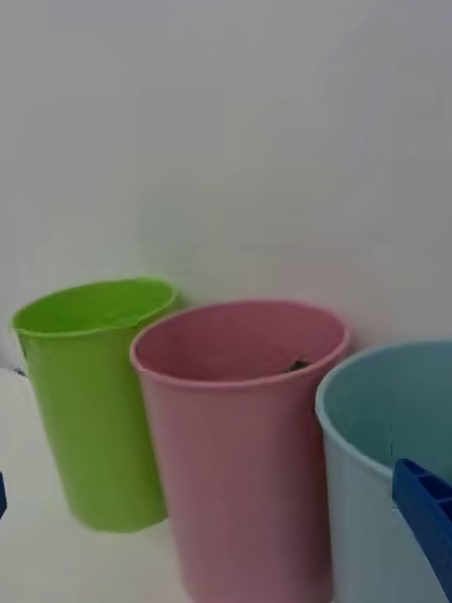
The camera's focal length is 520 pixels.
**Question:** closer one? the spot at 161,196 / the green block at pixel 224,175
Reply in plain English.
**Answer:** I don't see a green block.

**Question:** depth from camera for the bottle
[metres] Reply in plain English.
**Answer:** I can't spot any bottle.

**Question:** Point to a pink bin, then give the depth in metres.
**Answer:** 243,461, 0.346 m

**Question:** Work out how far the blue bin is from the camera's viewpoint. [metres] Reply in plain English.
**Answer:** The blue bin sits about 0.255 m away.

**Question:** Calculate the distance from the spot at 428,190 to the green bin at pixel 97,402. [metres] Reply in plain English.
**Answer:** Roughly 0.322 m.

